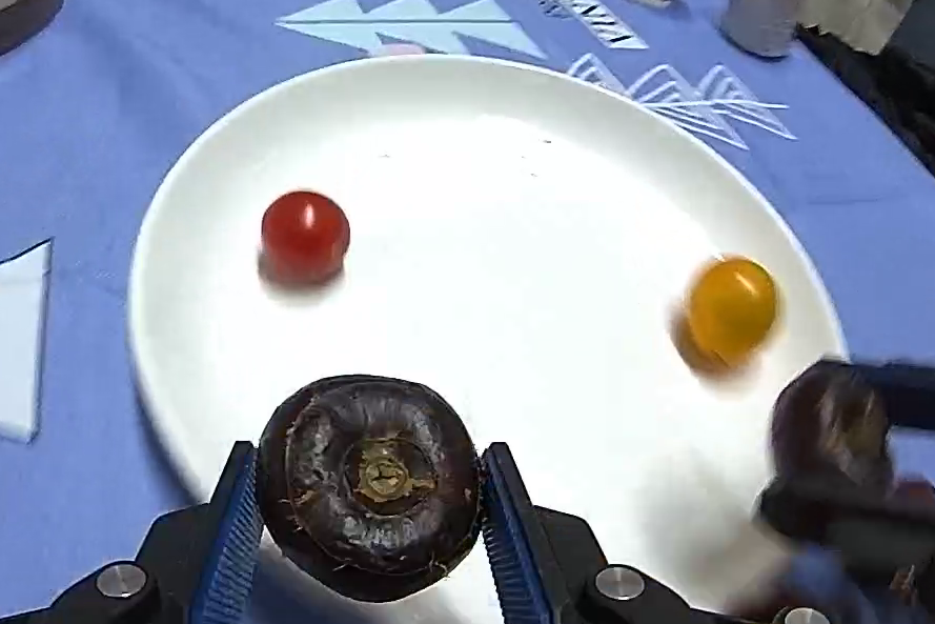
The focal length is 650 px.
Operator: Does a leftward nudge carry the red cherry tomato at pixel (303, 232) toward the centre or away from the centre of the image?
Robot: away from the centre
Operator: If tape were laid horizontally from the left edge of the picture, which would it reach using less tape, the yellow tomato at pixel (729, 303) or the red cherry tomato at pixel (303, 232)?
Robot: the red cherry tomato
